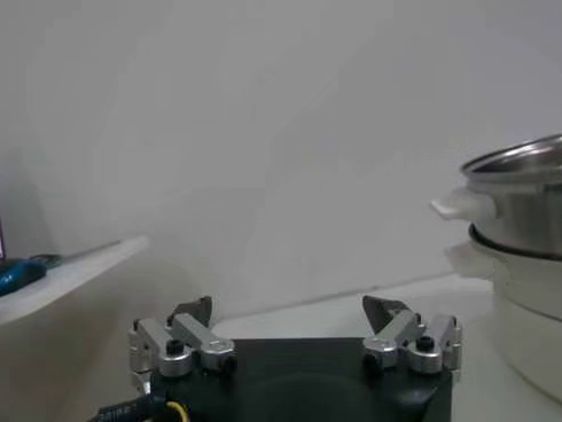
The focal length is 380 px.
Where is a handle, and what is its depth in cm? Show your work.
Pixel: (467, 205)
Opposite edges: (430, 204), (494, 204)
Size in the image = 494 - 430 = 64 px
Real size: about 6.2 cm
Distance = focal length * real size / size in the image = 380 * 6.2 / 64 = 36.8 cm
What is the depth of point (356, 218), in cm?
70.5
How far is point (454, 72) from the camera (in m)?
0.640
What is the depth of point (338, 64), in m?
0.667
